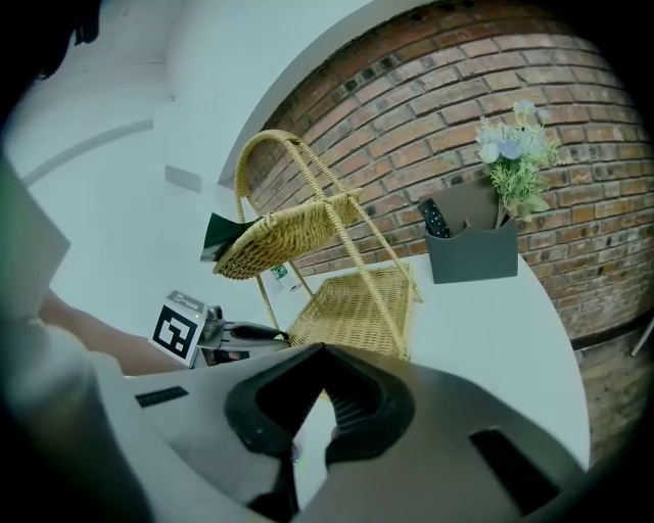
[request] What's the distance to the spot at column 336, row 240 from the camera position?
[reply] Maybe 662 millimeters.
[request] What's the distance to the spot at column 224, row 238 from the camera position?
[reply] Maybe 105 millimeters.
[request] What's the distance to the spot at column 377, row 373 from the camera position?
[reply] Maybe 64 millimeters.
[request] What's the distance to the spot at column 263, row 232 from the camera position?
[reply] Maybe 93 millimeters.
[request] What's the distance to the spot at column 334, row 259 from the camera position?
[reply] Maybe 723 millimeters.
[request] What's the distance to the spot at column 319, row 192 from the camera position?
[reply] Maybe 132 millimeters.
